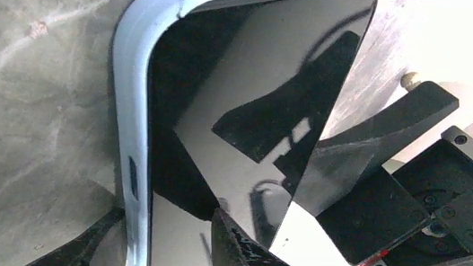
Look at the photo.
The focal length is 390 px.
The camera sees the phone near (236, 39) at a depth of 9.6cm.
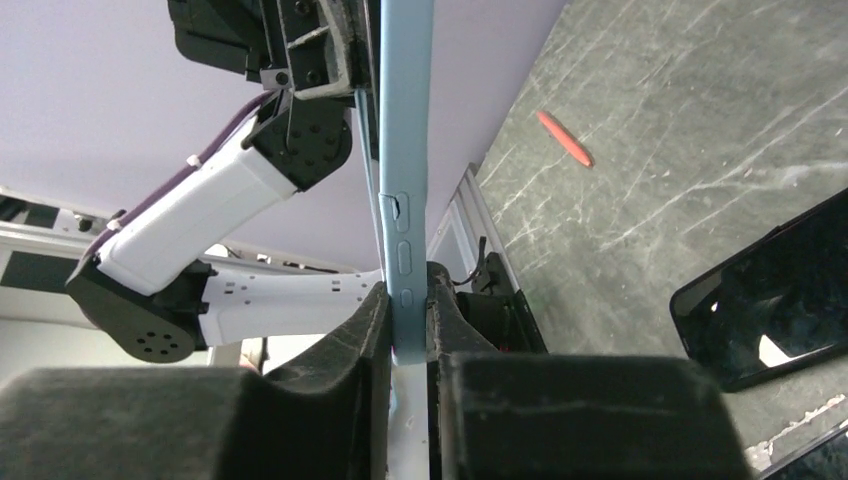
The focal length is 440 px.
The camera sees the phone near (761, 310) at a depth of 26.5cm.
